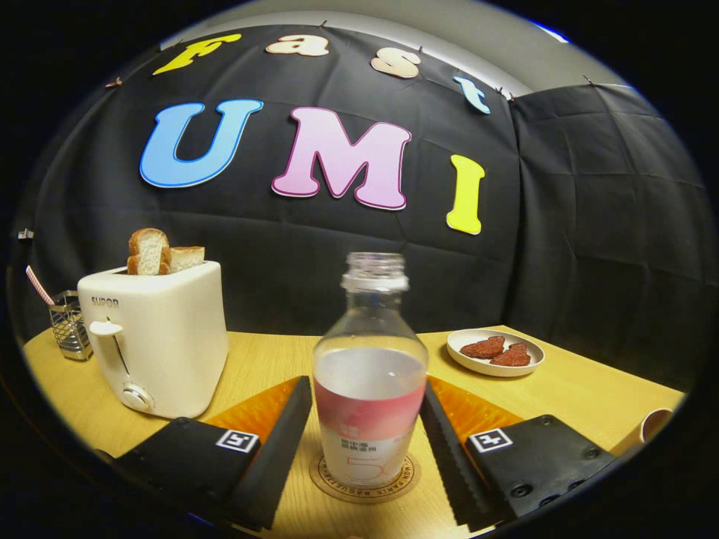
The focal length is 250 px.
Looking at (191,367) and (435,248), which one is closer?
(191,367)

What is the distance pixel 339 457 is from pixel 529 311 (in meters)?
1.01

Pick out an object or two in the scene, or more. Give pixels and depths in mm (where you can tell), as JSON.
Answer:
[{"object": "counter", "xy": [580, 397]}, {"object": "wire holder", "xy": [70, 326]}, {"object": "coaster", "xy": [368, 494]}, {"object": "toaster", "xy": [157, 340]}, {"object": "cup", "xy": [655, 424]}, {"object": "bottle", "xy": [369, 374], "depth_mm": 98}]

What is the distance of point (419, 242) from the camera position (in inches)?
25.84

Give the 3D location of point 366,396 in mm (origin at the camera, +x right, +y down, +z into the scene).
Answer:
(3, 64, 95)

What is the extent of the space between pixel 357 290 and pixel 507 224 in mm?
951

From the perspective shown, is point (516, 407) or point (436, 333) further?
point (436, 333)

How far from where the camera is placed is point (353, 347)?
0.10 m

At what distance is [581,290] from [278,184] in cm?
106.9

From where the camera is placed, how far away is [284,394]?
0.12m

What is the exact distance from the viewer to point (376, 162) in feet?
1.91

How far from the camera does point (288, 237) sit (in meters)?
0.52

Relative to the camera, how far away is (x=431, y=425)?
3.83 inches

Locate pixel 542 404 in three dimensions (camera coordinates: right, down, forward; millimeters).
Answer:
(251, 212, 215)

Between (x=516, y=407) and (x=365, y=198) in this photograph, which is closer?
(x=516, y=407)

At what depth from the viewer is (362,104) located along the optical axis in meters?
0.56

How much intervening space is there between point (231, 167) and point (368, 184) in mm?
331

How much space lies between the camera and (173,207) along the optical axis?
0.40m
